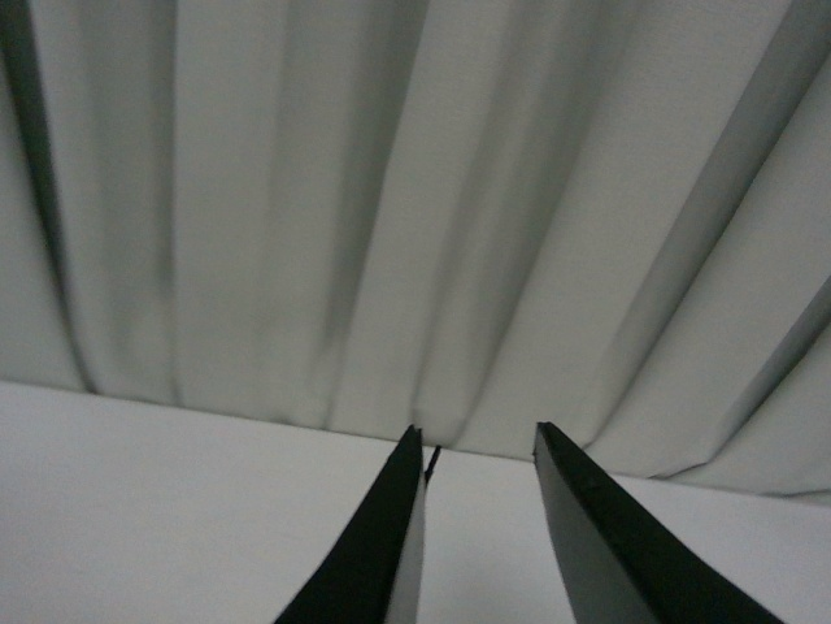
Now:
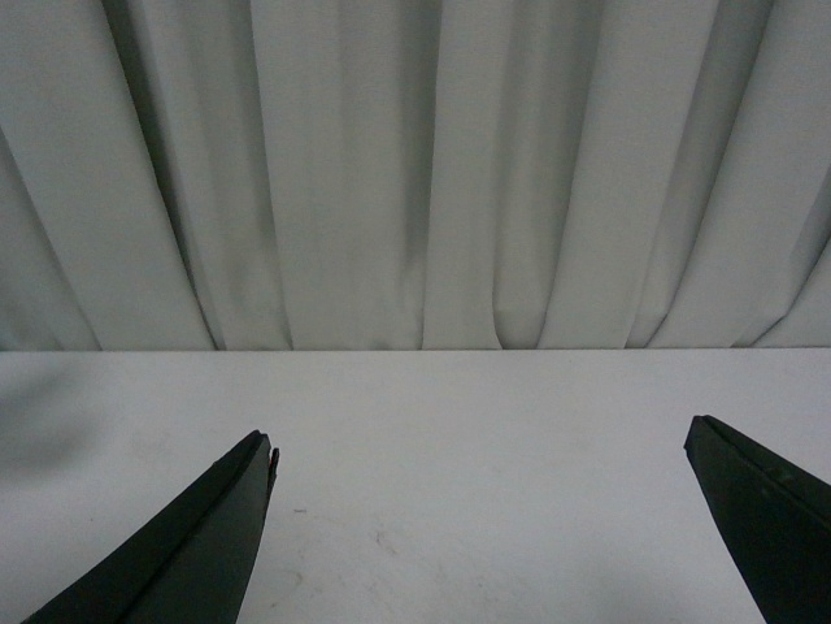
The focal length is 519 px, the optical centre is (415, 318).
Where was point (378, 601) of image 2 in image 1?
out of view
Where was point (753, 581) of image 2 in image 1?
on the gripper
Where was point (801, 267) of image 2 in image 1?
[732, 420]
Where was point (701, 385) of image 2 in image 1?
hidden
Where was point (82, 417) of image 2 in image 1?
out of view
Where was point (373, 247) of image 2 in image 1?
[287, 323]
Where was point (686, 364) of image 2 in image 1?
hidden
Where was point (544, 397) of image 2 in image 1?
[448, 514]
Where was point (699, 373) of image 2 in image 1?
hidden
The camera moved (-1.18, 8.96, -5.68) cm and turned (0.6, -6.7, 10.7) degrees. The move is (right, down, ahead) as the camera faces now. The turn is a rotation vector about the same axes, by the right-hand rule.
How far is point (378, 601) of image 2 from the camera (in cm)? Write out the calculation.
In image 1: out of view, so can't triangulate
Depth ≈ 33.3 cm
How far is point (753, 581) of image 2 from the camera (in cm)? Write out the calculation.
In image 1: it moves with the camera, so can't triangulate
Depth ≈ 8.4 cm
